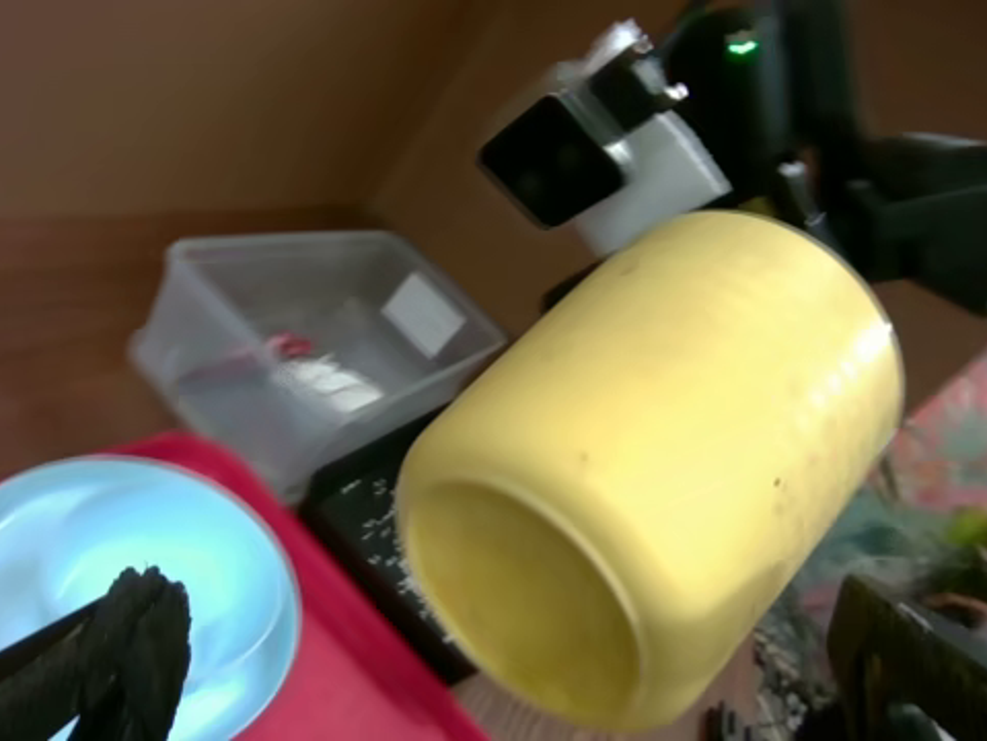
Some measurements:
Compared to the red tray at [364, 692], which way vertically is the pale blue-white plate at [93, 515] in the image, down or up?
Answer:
Up
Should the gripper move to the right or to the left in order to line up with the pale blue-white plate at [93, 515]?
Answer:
Left
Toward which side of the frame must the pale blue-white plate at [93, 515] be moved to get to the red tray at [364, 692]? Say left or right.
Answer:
Right
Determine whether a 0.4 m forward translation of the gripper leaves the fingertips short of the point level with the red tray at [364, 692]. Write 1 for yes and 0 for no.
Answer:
0
